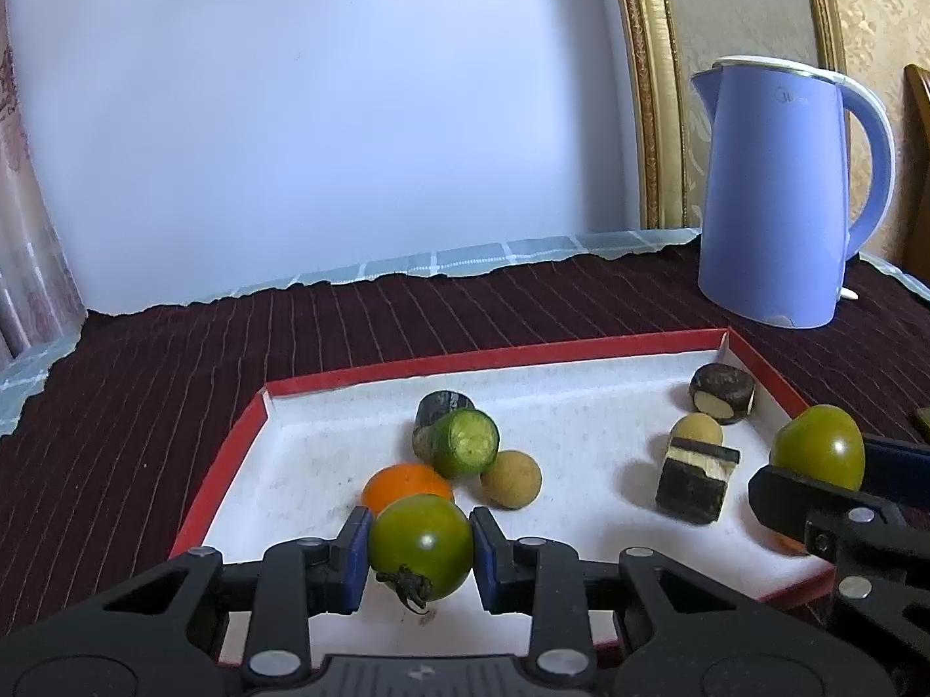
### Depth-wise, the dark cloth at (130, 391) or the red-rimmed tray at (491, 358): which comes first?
the red-rimmed tray

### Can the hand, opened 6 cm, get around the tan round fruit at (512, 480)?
yes

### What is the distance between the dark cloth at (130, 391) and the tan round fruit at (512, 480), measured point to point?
~38.4 cm

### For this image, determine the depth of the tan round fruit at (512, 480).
~22.5 cm

